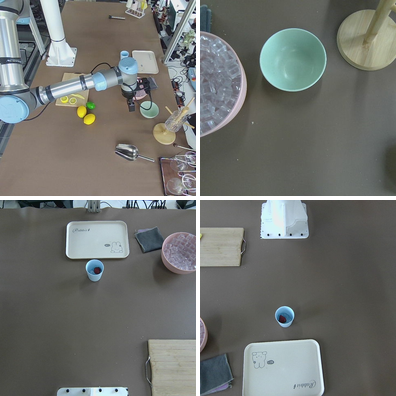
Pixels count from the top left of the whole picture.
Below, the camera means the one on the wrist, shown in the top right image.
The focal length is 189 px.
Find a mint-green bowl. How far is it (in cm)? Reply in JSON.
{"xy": [293, 58], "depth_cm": 42.8}
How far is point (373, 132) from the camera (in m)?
0.415
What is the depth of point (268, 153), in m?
0.404
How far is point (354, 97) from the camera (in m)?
0.428
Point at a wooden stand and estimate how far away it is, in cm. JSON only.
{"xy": [368, 38], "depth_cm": 42.2}
